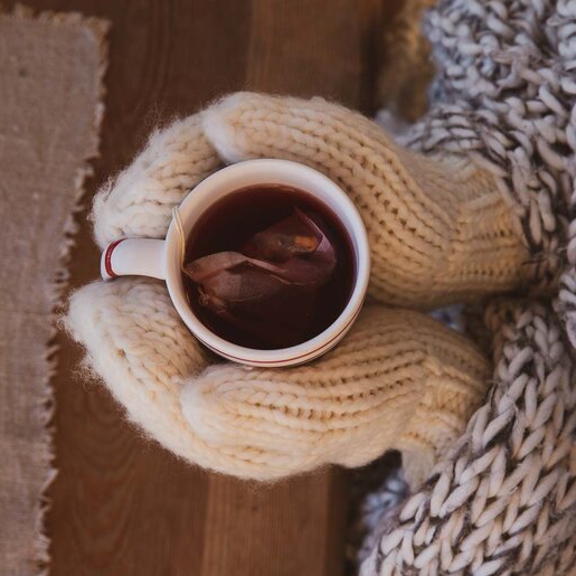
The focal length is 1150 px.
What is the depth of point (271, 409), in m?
0.509
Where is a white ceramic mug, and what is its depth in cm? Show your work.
Position in the image: (194, 209)
Edge pixels: (102, 254), (368, 256)
Size in the image = √((368 - 102)² + (256 - 254)²) = 266 px
Actual size ≈ 12.2 cm
Depth = focal length × actual size / size in the image = 1150 × 12.2 / 266 = 52.7 cm
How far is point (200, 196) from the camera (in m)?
0.529
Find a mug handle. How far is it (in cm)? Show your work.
Position in the image: (134, 258)
Edge pixels: (102, 261), (164, 256)
Size in the image = √((164 - 102)² + (261 - 256)²) = 62 px
Actual size ≈ 2.9 cm
Depth = focal length × actual size / size in the image = 1150 × 2.9 / 62 = 53.8 cm
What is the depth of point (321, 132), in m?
0.540
